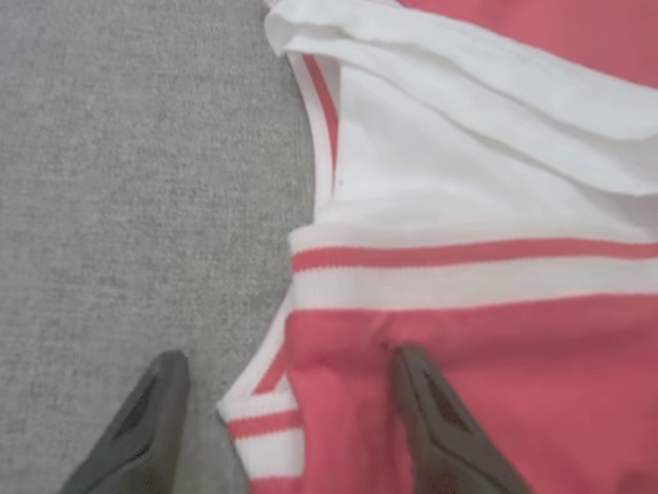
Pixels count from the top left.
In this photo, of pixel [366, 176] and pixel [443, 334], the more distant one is pixel [366, 176].
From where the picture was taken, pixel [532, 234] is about 4.6 inches away.
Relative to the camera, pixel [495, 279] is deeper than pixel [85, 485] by 1.7 inches.
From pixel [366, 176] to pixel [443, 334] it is 1.7 inches.
